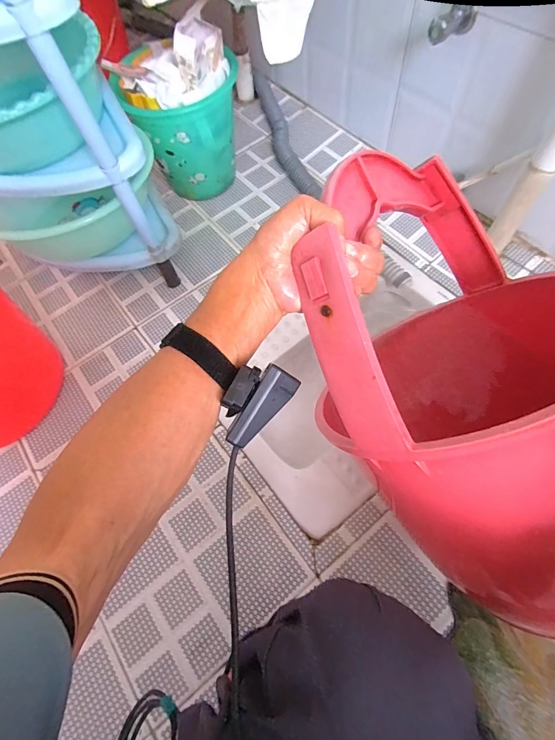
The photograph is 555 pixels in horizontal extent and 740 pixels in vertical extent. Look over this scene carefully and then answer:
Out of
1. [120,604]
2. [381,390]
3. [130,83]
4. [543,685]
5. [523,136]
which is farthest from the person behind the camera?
[130,83]

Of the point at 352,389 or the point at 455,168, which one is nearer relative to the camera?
the point at 352,389

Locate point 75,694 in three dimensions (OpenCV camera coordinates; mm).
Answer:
(-289, 463, 501)

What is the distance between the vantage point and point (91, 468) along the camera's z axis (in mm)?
226

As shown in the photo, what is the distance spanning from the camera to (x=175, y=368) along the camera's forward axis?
0.851 ft

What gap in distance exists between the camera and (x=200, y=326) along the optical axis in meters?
0.28

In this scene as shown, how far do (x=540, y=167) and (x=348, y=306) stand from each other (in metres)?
0.56

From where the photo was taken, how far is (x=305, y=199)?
0.27 meters

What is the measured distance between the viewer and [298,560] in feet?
1.82

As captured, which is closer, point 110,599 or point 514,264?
point 110,599

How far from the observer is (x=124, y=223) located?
0.68 metres

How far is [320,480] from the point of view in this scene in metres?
0.60

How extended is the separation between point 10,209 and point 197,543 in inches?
29.58

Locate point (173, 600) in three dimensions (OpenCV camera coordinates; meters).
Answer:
(-0.161, 0.357, 0.544)

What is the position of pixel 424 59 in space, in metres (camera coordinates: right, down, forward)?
(0.283, -0.596, 0.673)

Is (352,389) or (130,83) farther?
(130,83)

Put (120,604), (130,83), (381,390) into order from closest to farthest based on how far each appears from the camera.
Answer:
(381,390) → (120,604) → (130,83)

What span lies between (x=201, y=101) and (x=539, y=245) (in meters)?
0.74

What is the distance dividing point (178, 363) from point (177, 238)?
0.55 meters

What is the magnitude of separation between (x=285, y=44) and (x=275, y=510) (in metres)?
0.76

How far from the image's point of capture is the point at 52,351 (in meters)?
0.68

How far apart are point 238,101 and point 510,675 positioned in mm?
1368

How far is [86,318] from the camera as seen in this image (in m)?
0.79
